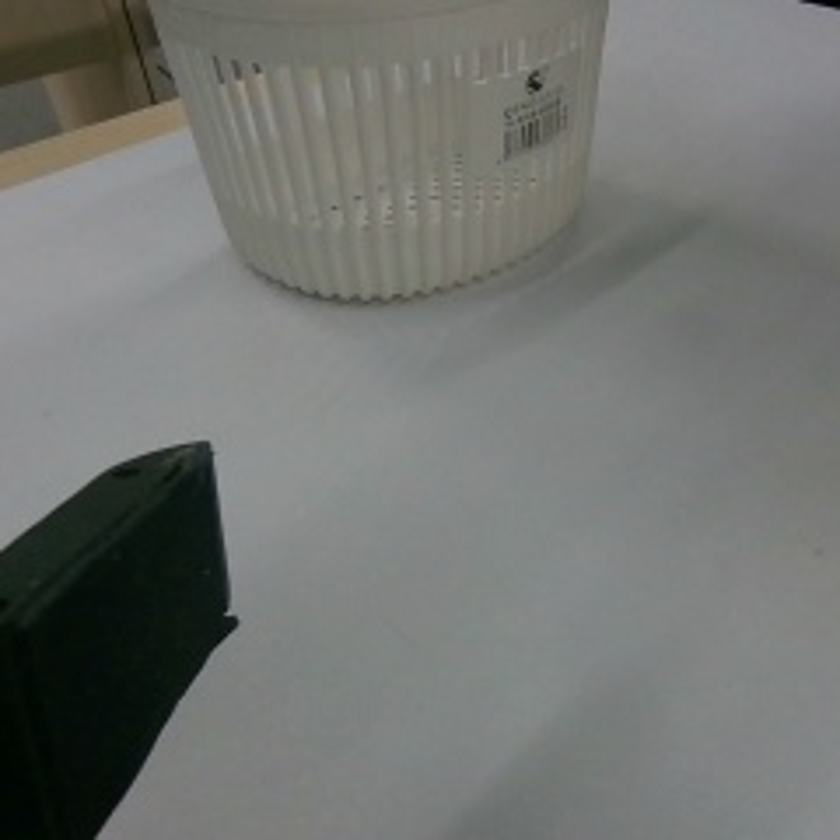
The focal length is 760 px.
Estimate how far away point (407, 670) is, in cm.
16.5
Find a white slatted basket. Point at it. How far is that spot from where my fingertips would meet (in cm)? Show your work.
Where the fingertips would meet: pixel (573, 463), depth ≈ 11.2 cm
White slatted basket: pixel (393, 113), depth ≈ 22.0 cm
Ahead = object depth − fingertip depth = 22.0 − 11.2 = 10.8 cm
Right of the fingertips ≈ -4.2 cm
Down from the fingertips ≈ -9.5 cm
Total distance = √(ahead² + right² + down²) = √(10.8² + (-4.2)² + (-9.5)²) = 15.0 cm
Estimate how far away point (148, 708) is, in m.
0.077
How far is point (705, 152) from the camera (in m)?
0.363
